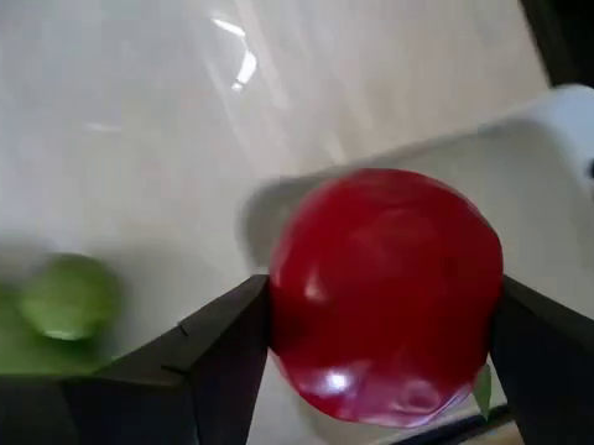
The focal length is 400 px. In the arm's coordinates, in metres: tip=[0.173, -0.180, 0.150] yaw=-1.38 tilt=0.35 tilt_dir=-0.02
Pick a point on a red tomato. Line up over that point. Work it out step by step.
Red tomato: pixel (383, 297)
Where the gripper would land: (378, 295)
Offset right in the picture ~ -0.003 m
Offset up in the picture ~ 0.004 m
Picture right, in the arm's axes = (cos(yaw), sin(yaw)) = (cos(-1.38), sin(-1.38)) = (0.190, -0.982)
Picture up, in the arm's axes = (-sin(yaw), cos(yaw)) = (0.982, 0.190)
Move = offset right * picture right + offset up * picture up = -0.003 * (0.190, -0.982) + 0.004 * (0.982, 0.190) = (0.003, 0.004) m
Goal = tip + move = (0.173, -0.180) + (0.003, 0.004) = (0.176, -0.176) m
Length of the move = sqrt(0.003**2 + 0.004**2) = 0.005 m
Lined up already (within 0.02 m)? 0.005 < 0.02, so yes
